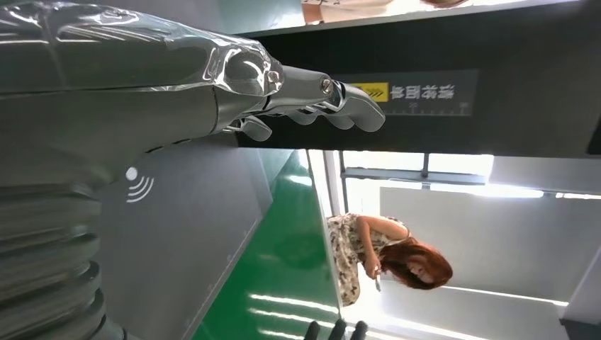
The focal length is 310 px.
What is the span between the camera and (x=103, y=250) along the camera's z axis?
0.861 ft

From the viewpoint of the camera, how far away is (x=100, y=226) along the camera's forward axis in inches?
10.22
